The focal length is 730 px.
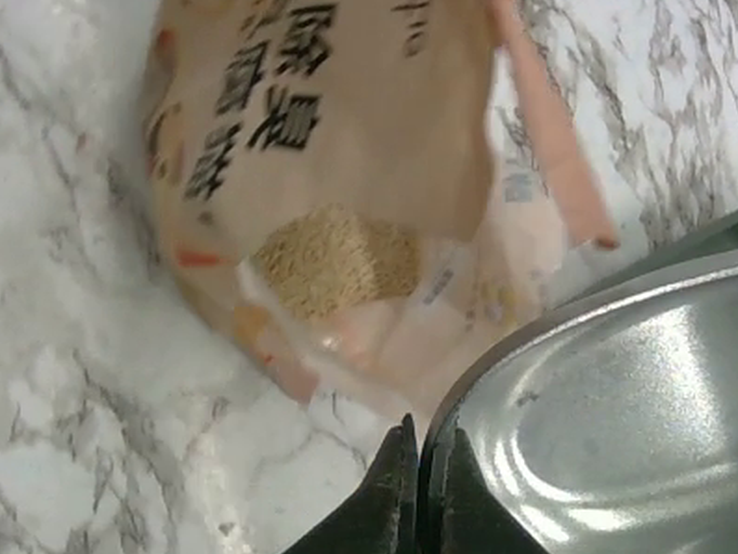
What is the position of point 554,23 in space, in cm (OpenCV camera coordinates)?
(13.6, -18.5, 53.6)

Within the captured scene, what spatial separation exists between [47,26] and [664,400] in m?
0.36

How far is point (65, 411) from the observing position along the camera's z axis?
1.276ft

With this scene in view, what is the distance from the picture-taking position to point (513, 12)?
17.0 cm

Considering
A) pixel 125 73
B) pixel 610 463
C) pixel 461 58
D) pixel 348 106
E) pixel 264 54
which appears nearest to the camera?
pixel 610 463

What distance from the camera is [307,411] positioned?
442 millimetres

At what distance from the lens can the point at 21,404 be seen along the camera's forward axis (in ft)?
1.25

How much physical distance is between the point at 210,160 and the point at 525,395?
0.15m

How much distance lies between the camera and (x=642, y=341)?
5.94 inches

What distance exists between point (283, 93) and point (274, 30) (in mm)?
25

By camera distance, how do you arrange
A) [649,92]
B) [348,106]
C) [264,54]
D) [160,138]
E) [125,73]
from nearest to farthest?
[348,106] → [264,54] → [160,138] → [125,73] → [649,92]

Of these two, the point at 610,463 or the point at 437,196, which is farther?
the point at 437,196

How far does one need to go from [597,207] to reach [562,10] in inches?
17.24

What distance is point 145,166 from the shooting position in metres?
0.41

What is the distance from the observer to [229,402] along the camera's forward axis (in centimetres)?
42.4

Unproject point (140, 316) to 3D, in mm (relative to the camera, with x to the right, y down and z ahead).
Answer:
(-121, 22, 407)

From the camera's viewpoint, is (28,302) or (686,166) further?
(686,166)

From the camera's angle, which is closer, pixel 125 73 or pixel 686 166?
pixel 125 73

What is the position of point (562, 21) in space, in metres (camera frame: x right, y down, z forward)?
(0.143, -0.188, 0.540)

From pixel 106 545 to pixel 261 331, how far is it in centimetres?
16.9

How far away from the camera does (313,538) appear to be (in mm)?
87

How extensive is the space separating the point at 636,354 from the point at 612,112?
1.475 feet

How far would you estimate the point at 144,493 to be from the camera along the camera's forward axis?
0.40 metres
